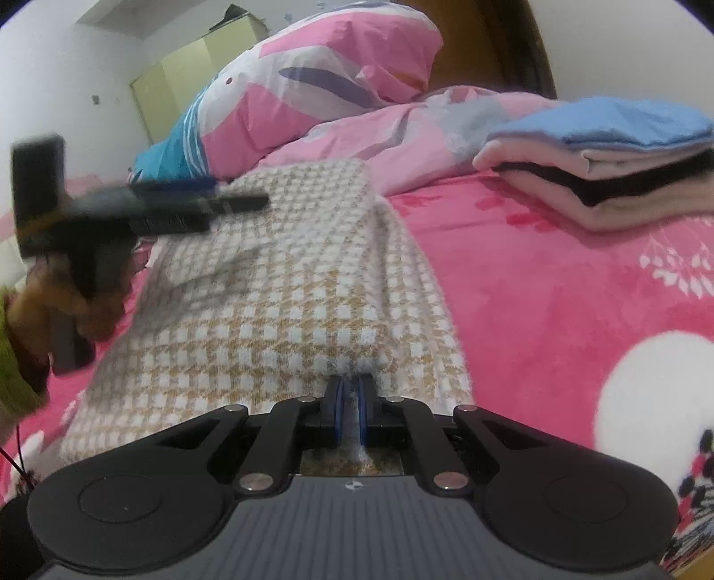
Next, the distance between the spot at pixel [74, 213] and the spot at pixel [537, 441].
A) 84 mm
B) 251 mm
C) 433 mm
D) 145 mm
B) 251 mm
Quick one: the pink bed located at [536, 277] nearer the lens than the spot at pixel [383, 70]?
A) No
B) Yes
B) Yes
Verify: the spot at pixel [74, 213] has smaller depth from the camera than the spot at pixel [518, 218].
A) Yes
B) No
A) Yes
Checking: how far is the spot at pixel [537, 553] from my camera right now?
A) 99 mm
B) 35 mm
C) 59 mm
B) 35 mm
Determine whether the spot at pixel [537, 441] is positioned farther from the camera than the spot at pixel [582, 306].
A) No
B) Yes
A) No
